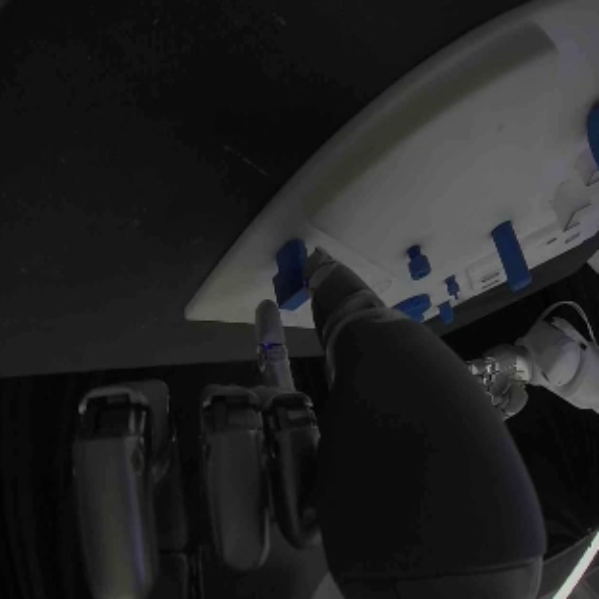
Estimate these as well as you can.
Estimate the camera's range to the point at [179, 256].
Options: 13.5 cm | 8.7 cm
13.5 cm
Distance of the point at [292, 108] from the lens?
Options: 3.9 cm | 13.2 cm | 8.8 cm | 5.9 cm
8.8 cm
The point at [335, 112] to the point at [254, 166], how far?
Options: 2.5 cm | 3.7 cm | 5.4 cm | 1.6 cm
3.7 cm
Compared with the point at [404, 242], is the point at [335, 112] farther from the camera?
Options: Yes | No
No
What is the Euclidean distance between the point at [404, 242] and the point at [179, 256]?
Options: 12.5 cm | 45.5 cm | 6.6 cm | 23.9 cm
12.5 cm
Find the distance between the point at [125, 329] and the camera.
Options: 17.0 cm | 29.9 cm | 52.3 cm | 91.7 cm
17.0 cm
